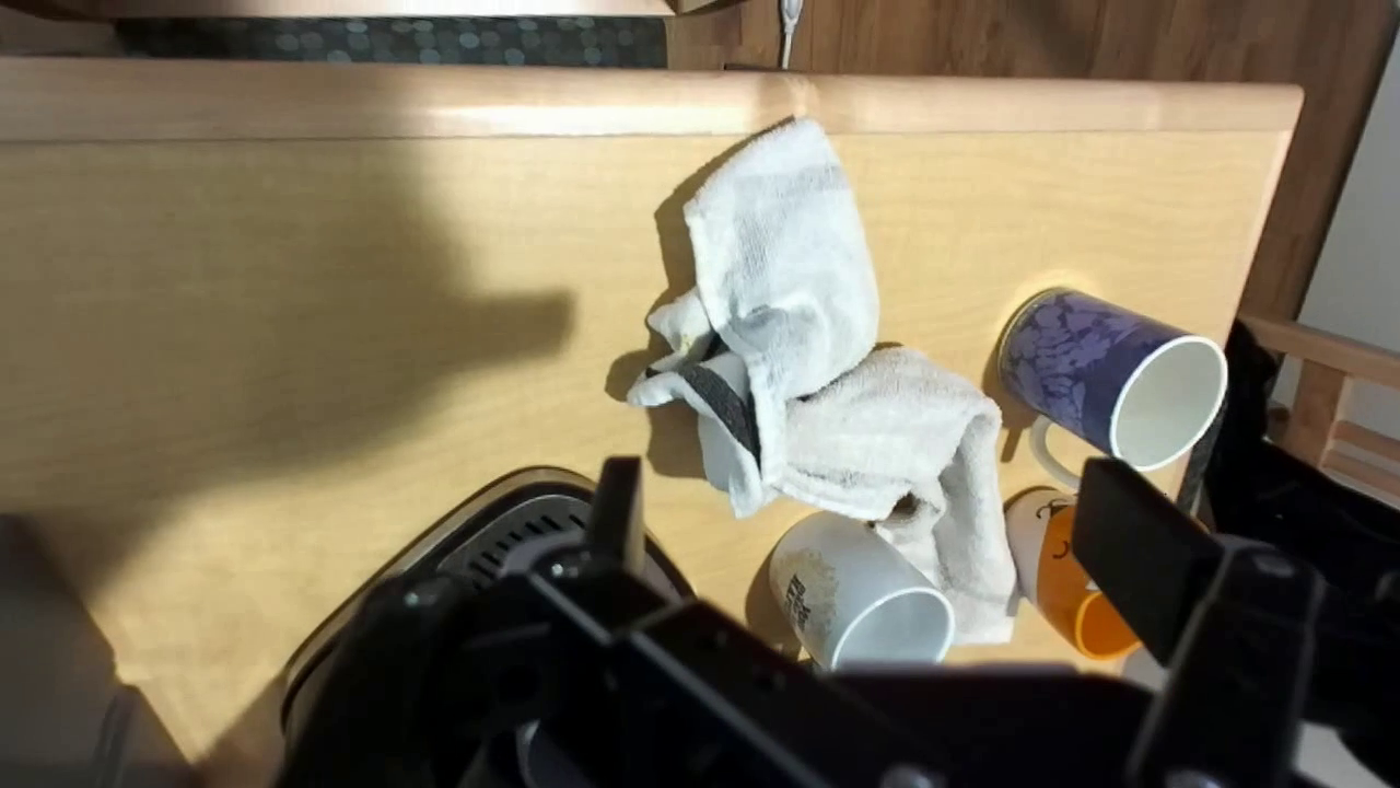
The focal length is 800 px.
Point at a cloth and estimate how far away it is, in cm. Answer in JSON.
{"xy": [770, 326], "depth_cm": 36.2}
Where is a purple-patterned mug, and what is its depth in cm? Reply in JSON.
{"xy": [1120, 375], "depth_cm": 41.7}
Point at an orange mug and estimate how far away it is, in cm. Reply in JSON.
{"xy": [1062, 592], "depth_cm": 49.3}
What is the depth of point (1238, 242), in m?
0.54
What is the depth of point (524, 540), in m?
0.40
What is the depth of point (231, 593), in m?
0.37
